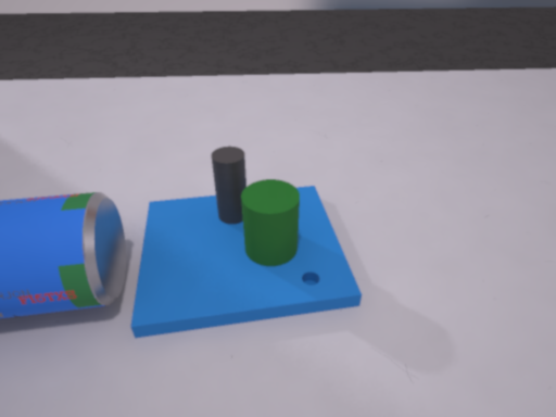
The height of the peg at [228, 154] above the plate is 2 inches.
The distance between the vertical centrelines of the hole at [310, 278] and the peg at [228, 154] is 4 inches.
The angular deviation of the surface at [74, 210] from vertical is 82°.
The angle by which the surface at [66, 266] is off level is 62°.
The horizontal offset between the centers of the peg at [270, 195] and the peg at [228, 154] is 2 inches.
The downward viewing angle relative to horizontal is 38°.
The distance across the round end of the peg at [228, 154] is 1 inch.
